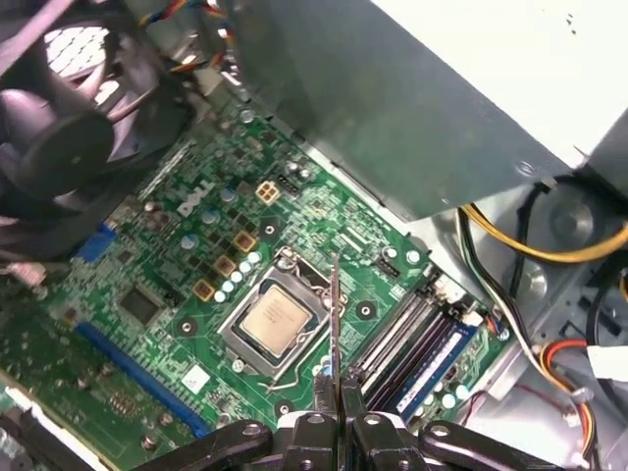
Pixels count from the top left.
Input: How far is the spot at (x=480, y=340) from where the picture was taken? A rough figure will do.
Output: 24 cm.
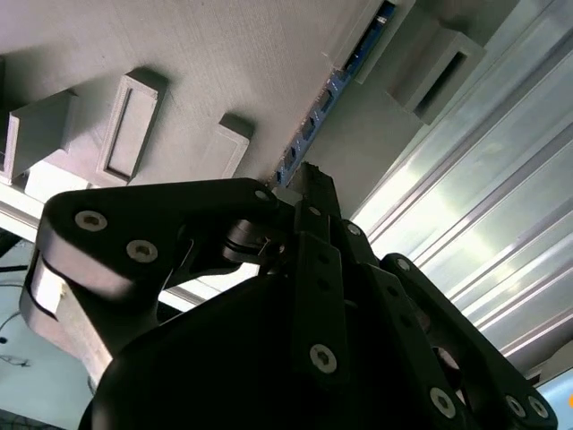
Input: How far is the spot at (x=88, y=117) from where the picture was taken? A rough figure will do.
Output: 18 cm.
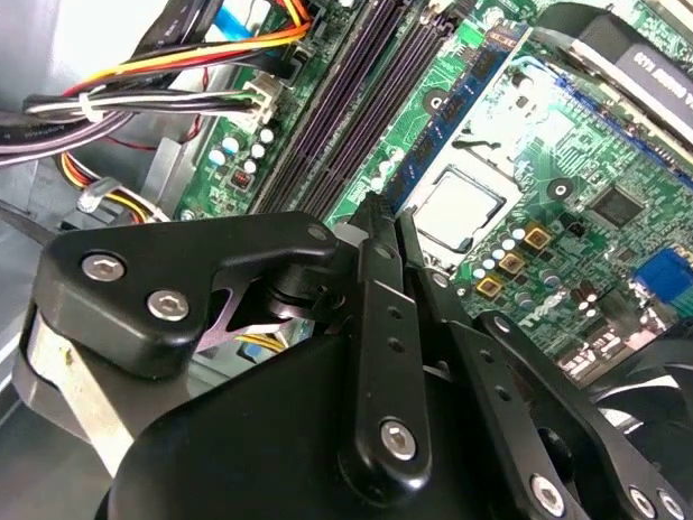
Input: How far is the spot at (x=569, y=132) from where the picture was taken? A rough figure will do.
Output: 20 cm.
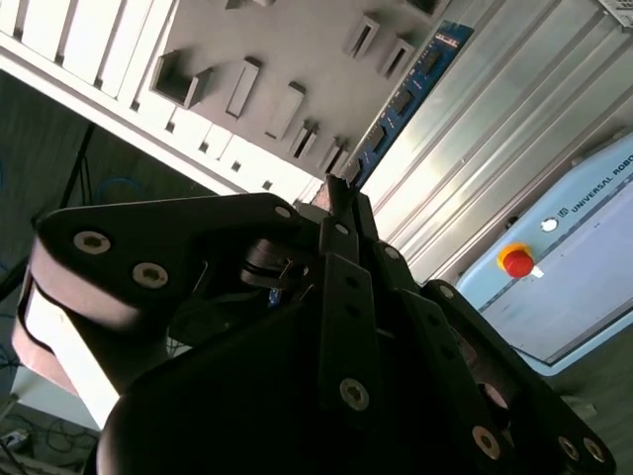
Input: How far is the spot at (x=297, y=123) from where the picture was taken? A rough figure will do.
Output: 40 cm.
